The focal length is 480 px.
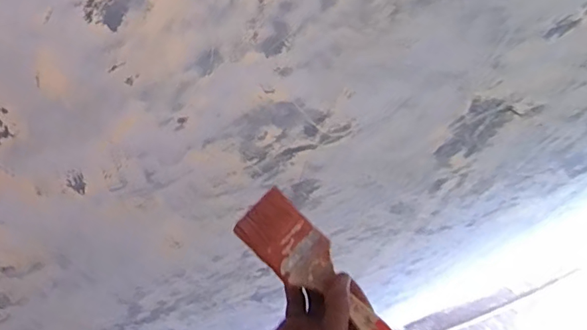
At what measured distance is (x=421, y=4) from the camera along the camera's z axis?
20.33 inches

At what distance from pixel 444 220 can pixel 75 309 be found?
0.886 m

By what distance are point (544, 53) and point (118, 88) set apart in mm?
592

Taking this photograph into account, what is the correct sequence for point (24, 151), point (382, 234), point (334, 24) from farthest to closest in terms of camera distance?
1. point (382, 234)
2. point (334, 24)
3. point (24, 151)

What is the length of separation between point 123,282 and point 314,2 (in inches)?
21.76

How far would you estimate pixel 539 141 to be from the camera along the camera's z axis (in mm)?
1047

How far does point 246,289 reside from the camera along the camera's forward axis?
1044 millimetres

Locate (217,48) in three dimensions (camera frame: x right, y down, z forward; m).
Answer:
(-0.071, -0.108, 0.436)

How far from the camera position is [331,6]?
45.9 cm

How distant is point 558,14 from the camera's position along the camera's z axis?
2.151 feet

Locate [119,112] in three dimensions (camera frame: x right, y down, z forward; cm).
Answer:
(-16.9, -5.1, 44.9)

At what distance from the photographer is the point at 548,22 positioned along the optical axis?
0.658 m

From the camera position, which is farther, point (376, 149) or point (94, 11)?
point (376, 149)

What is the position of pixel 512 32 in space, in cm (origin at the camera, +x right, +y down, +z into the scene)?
(26.8, -16.4, 63.3)

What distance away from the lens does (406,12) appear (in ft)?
1.689

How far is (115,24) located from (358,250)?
888mm

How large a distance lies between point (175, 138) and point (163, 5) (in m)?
0.172

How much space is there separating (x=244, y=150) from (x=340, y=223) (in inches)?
16.29

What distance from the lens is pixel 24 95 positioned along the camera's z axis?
38.0cm

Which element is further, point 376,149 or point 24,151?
point 376,149

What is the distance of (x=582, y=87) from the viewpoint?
0.884m

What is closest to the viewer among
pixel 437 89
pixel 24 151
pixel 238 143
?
pixel 24 151
